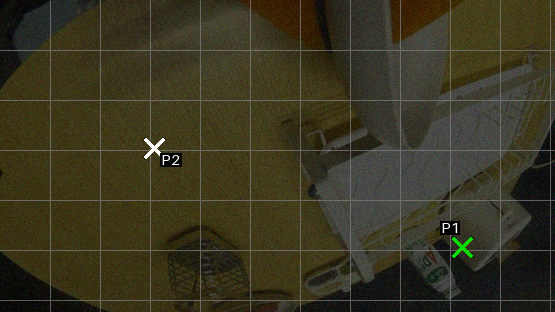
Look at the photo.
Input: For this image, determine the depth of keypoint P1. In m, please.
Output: 0.473m
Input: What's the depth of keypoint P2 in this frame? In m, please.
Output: 0.237m
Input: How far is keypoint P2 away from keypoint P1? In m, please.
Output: 0.612m
